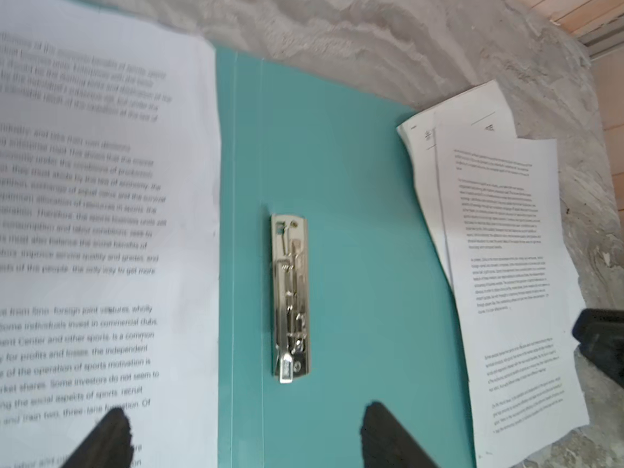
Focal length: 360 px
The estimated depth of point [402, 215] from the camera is 32.5 centimetres.
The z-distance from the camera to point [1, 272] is 14.6 centimetres.
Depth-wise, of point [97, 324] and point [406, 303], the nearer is point [97, 324].
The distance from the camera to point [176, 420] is 18.9 centimetres.
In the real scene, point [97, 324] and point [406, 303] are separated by 23.2 centimetres, point to point.
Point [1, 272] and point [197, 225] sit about 10.0 centimetres from each other.
